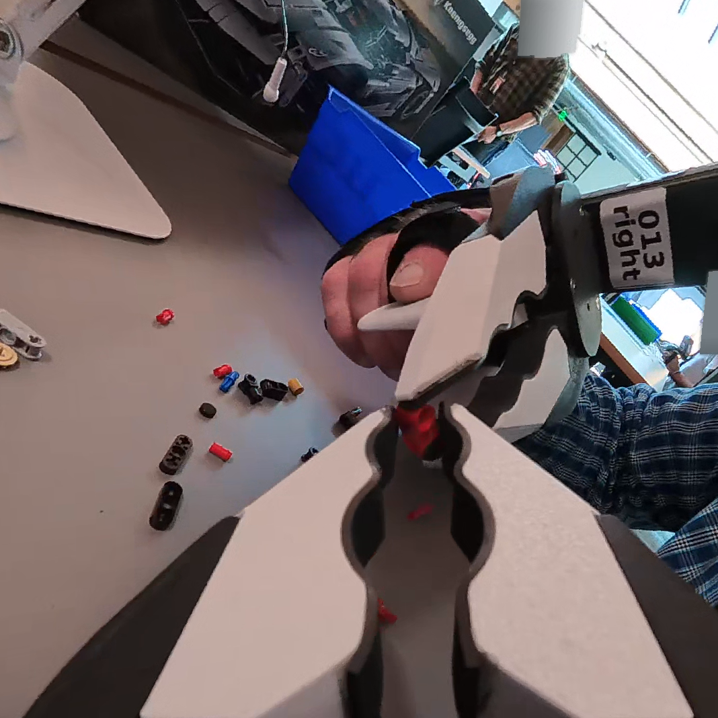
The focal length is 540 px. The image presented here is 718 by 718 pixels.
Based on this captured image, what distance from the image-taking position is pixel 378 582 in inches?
10.16

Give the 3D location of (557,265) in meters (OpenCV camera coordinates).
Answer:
(0.080, -0.034, 0.213)

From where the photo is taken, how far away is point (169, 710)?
6.0 centimetres

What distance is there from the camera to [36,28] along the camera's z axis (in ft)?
1.253

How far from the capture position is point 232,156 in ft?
1.950

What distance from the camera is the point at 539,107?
369.1cm

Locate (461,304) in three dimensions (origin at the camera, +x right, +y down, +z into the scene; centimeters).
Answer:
(3.1, -1.3, 15.8)

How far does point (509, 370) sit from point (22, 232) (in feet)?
0.816

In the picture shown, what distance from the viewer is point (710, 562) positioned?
28.3 cm

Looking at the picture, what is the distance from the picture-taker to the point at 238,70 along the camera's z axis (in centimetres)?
66.9

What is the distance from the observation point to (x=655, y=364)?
198.2 cm

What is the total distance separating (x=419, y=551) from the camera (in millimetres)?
299

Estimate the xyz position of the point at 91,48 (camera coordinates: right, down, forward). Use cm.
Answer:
(-21.6, -24.8, 55.3)
